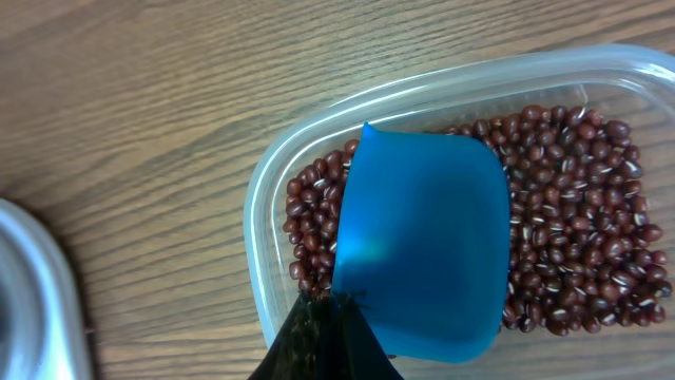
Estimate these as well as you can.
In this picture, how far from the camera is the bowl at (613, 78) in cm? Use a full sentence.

The picture puts the bowl at (613, 78) at a depth of 16.5 centimeters.

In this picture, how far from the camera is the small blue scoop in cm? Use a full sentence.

The picture puts the small blue scoop at a depth of 10.2 centimeters.

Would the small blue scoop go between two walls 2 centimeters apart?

Nope

